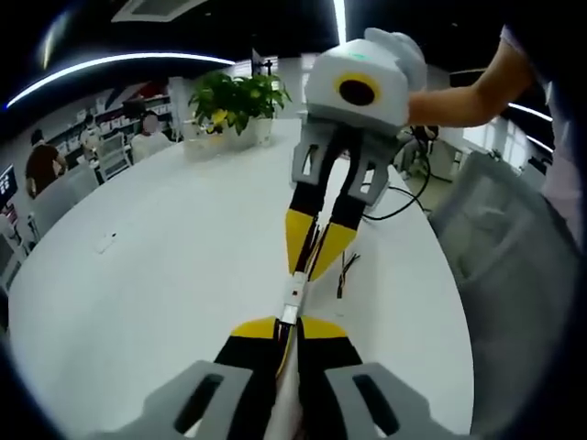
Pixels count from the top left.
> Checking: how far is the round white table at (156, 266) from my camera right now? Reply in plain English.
9 in.
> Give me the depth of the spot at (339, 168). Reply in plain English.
Maybe 20 in.
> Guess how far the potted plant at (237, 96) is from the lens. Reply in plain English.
Looks like 21 in.
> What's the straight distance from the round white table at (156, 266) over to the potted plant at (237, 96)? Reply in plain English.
It comes to 23 in.
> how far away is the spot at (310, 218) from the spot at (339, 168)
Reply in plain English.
Looks like 16 in.
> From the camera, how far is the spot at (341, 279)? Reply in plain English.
Roughly 8 in.
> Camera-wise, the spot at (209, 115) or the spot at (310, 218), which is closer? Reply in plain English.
The spot at (310, 218) is in front.
